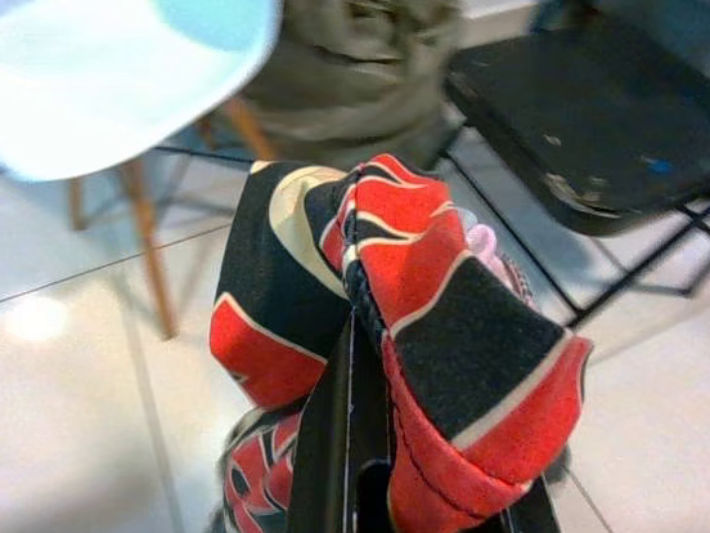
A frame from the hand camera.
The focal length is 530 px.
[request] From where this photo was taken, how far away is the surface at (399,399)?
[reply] around 6.3 centimeters
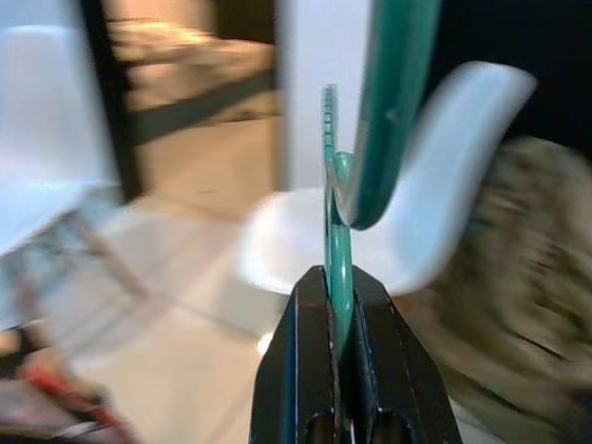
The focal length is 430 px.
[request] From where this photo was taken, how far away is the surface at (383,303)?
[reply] around 8.5 centimeters
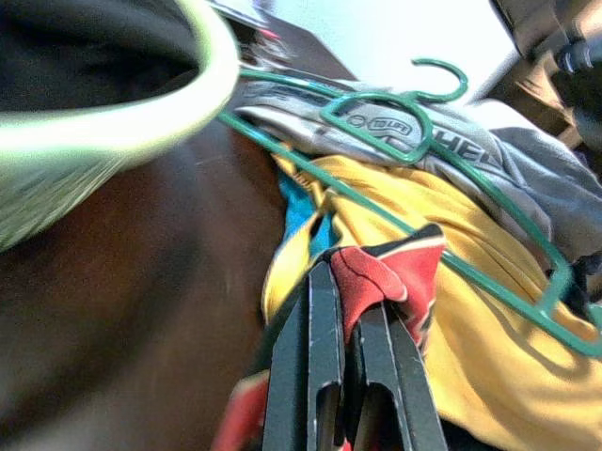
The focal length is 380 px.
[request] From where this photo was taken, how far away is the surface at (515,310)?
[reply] around 19.1 centimeters
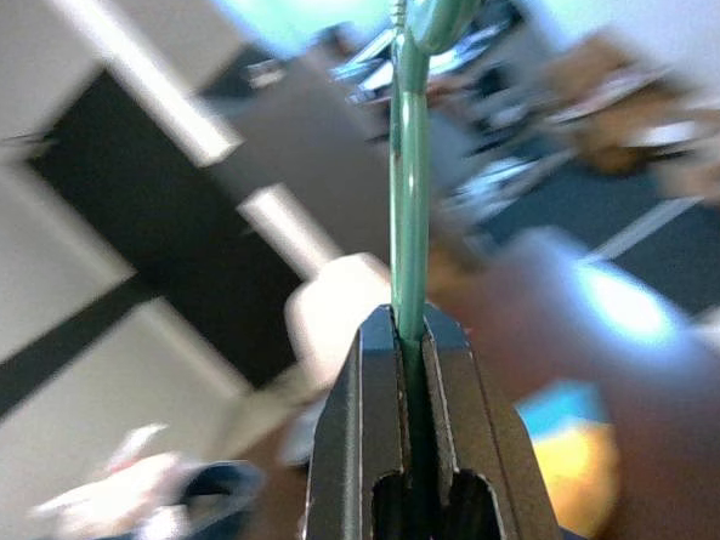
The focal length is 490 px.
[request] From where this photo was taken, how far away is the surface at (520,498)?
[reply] around 6.5 centimeters
